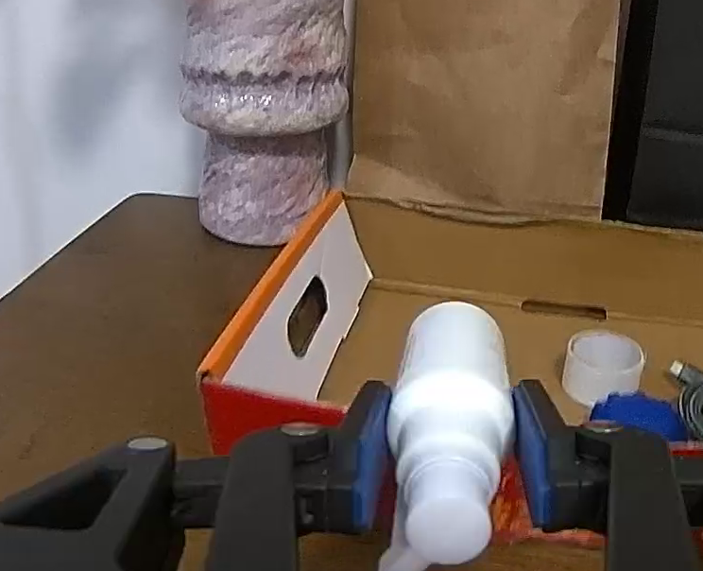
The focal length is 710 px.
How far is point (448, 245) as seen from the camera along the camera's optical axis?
1.556ft

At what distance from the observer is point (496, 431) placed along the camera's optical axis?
0.133 meters

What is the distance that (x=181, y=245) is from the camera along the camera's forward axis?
557 mm

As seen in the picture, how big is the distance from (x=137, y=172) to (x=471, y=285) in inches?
14.84

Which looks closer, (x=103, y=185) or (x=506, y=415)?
(x=506, y=415)

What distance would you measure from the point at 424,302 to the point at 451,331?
31.9cm

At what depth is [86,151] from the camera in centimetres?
68.6

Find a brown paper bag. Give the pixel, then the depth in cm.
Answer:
(485, 64), 50.1 cm

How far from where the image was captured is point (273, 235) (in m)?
0.554

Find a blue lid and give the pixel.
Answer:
(633, 415)

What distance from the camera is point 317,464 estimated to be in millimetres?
108

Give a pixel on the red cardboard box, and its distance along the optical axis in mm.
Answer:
(267, 349), 334 mm

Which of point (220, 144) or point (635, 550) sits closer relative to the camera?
point (635, 550)

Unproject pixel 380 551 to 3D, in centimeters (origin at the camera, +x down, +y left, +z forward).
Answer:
(11.5, -1.0, 29.1)

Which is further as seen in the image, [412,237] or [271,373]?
[412,237]

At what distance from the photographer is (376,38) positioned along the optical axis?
53.0 centimetres

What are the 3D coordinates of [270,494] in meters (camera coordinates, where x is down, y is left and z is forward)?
(0.027, 0.011, 0.087)

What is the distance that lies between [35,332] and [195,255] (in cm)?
14.8

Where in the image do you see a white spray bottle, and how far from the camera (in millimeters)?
(449,397), 136 millimeters

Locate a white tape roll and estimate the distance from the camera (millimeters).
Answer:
(603, 364), 388 millimeters

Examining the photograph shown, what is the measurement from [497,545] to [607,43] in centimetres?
37.4

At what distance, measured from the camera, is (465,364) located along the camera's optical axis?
147mm
